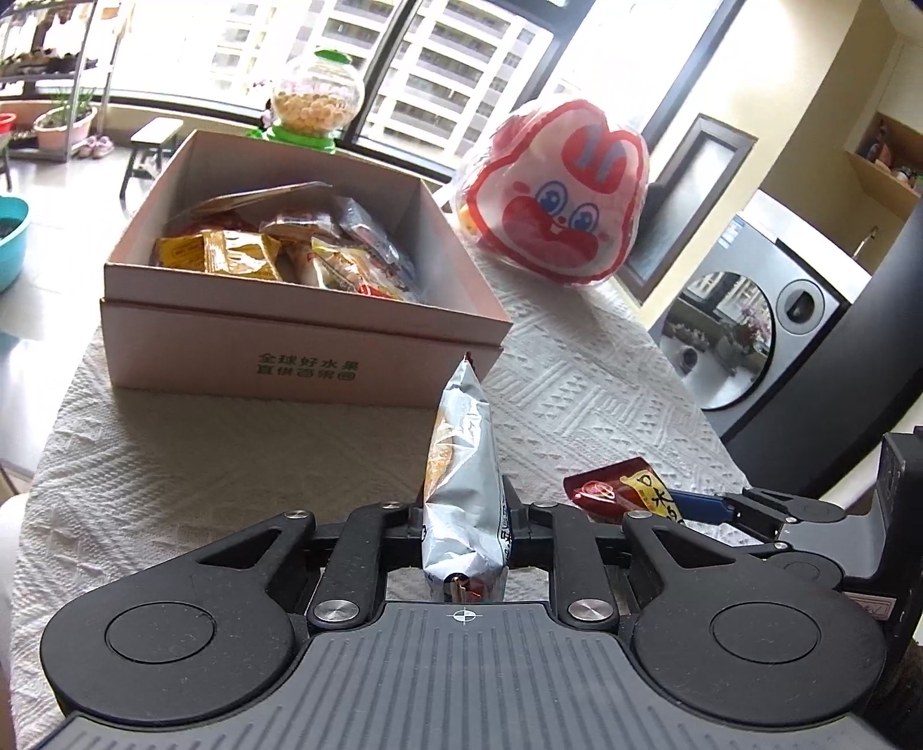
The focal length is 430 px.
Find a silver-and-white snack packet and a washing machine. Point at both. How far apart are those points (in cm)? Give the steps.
Silver-and-white snack packet: pixel (462, 477), depth ≈ 10.6 cm
Washing machine: pixel (766, 322), depth ≈ 113.8 cm
Gap in the image plane ≈ 100.6 cm
Depth gap = 113.8 - 10.6 = 103.2 cm
Straight-line distance = sqrt(gap in the image plane^2 + depth gap^2) = sqrt(100.6^2 + 103.2^2) = 144.1 cm
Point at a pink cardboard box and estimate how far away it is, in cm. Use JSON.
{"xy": [300, 351], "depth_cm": 18.2}
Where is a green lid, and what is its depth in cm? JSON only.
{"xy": [334, 57], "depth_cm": 28.9}
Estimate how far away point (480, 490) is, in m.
0.104
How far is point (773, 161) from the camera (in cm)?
118.5
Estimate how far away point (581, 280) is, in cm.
48.6
